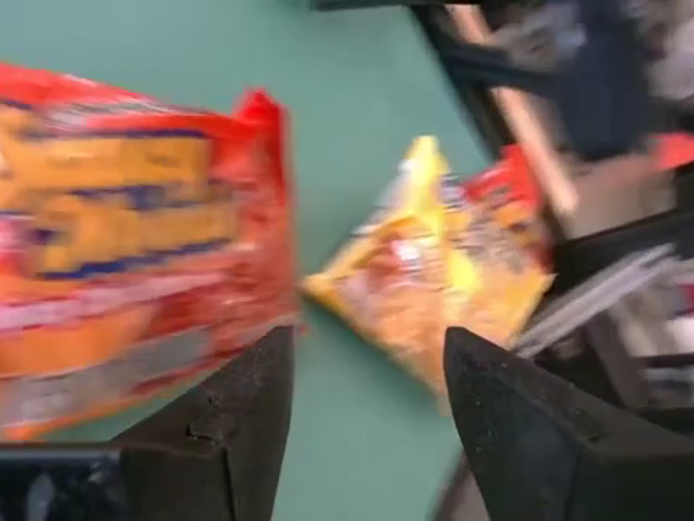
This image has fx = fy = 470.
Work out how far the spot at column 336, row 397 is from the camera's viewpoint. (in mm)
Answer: As far as I can tell, the spot at column 336, row 397 is 253 millimeters from the camera.
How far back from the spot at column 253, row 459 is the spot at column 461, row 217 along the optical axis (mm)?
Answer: Along the optical axis, the spot at column 461, row 217 is offset behind the spot at column 253, row 459 by 208 millimeters.
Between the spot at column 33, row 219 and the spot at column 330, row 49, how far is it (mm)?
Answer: A string stretched from the spot at column 330, row 49 to the spot at column 33, row 219 would measure 254 millimeters.
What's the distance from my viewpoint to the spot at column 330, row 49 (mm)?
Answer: The range from the camera to the spot at column 330, row 49 is 334 millimeters.
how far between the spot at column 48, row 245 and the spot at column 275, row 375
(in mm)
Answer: The spot at column 48, row 245 and the spot at column 275, row 375 are 101 millimeters apart.
